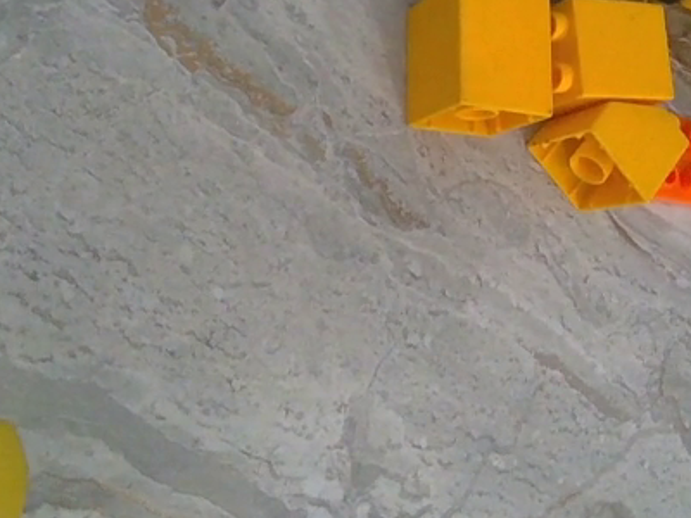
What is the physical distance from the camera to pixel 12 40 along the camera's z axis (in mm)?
166

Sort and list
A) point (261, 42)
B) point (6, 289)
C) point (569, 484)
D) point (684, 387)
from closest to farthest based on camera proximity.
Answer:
point (6, 289) < point (261, 42) < point (569, 484) < point (684, 387)

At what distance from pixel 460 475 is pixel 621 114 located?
0.399 ft

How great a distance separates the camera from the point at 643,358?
0.245 metres

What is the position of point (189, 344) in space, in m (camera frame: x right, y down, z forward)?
(-0.041, 0.022, 0.182)

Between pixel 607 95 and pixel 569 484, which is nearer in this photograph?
pixel 607 95

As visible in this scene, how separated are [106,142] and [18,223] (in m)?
0.029

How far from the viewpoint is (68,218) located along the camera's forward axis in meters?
0.171

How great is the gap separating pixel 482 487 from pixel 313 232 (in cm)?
9.7

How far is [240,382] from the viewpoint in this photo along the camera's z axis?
7.38 inches

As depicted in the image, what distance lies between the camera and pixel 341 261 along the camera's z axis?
200mm

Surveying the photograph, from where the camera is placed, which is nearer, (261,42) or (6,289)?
(6,289)

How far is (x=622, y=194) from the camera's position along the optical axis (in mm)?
216

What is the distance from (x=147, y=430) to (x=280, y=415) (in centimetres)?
3.6

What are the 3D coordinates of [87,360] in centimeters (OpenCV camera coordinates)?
(-6.5, 2.5, 17.2)

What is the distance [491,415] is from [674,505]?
0.087 meters

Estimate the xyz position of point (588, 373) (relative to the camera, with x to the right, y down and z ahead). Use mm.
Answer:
(83, 39, 235)

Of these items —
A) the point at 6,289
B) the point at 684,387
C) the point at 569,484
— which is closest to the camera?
the point at 6,289

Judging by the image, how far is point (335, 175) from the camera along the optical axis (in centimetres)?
20.0

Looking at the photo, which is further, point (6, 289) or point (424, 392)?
point (424, 392)

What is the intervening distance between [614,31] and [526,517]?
156 mm

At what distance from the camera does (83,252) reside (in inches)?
6.78

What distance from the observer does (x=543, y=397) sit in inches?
8.94
